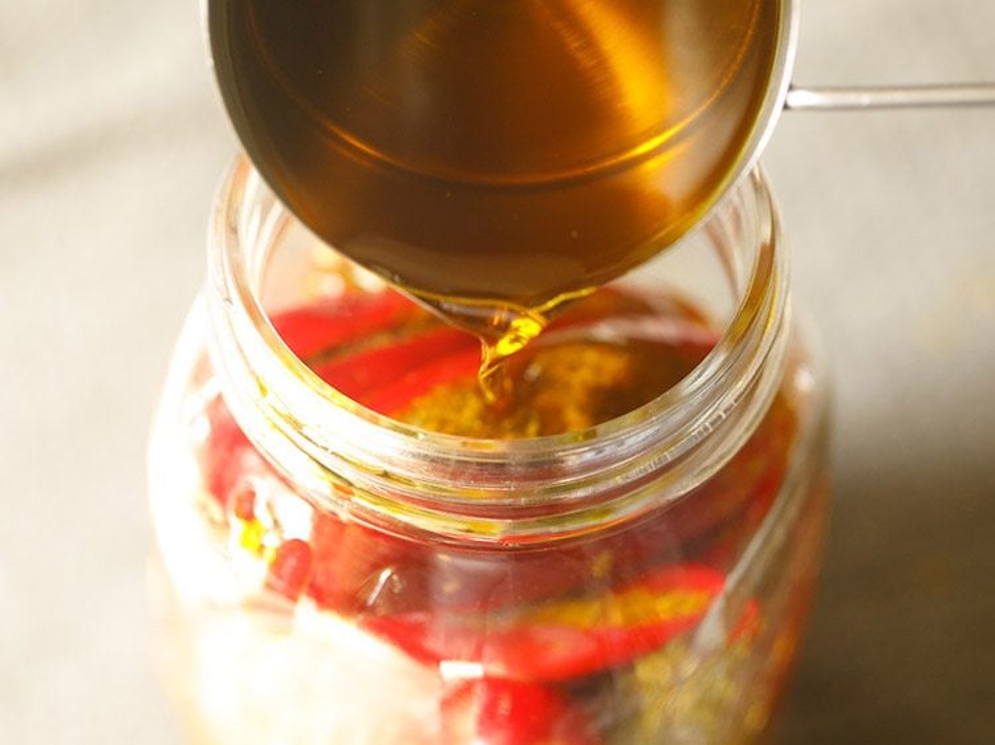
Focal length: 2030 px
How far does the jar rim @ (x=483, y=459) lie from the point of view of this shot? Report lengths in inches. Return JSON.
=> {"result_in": 11.5}
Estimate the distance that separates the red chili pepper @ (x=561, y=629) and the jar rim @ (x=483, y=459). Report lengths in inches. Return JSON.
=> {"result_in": 1.5}
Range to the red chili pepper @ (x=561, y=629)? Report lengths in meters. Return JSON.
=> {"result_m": 0.315}
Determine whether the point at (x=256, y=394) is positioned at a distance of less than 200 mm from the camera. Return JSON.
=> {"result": false}
